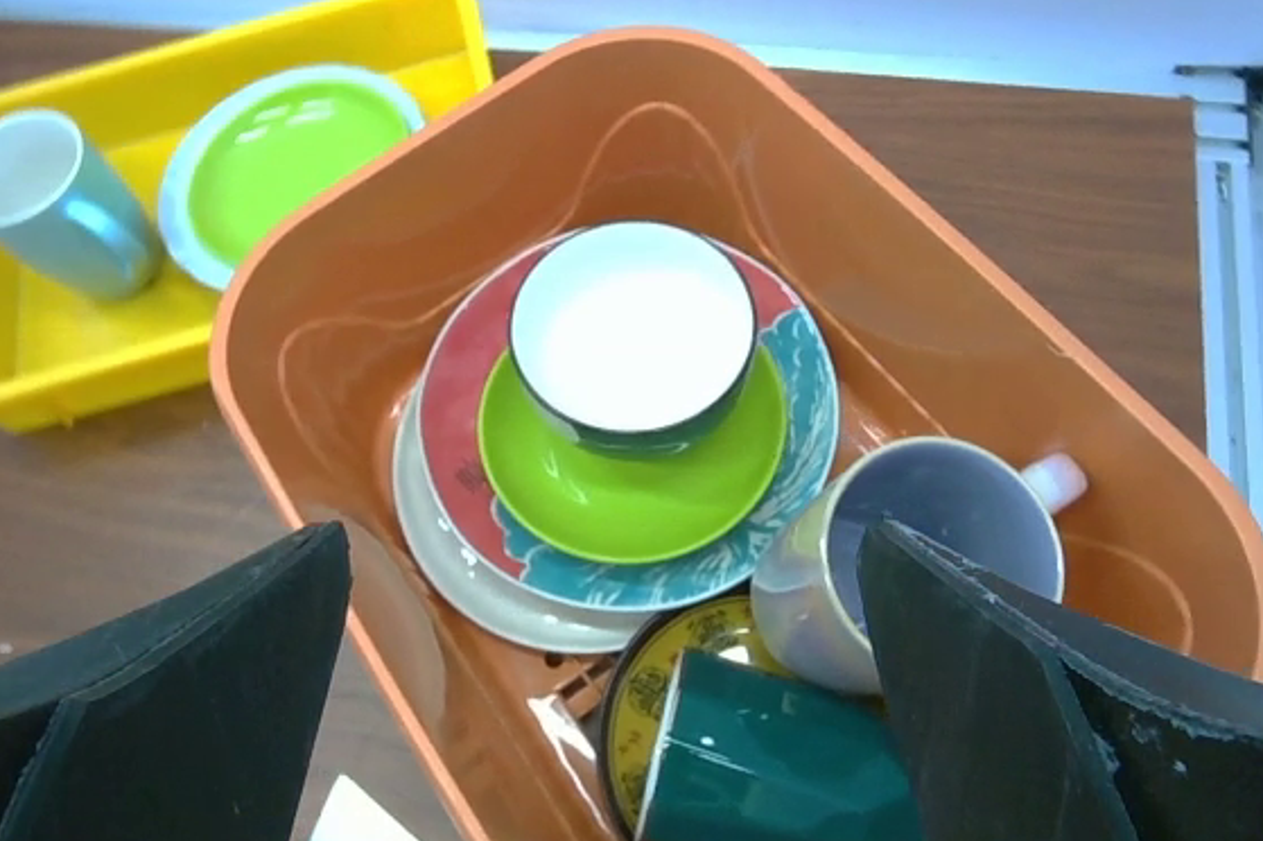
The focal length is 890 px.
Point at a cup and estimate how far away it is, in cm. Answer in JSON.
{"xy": [32, 181], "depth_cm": 53.1}
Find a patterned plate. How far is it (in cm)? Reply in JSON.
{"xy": [468, 349], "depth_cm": 46.7}
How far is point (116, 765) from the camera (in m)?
0.079
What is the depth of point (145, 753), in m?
0.084
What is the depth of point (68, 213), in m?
0.502
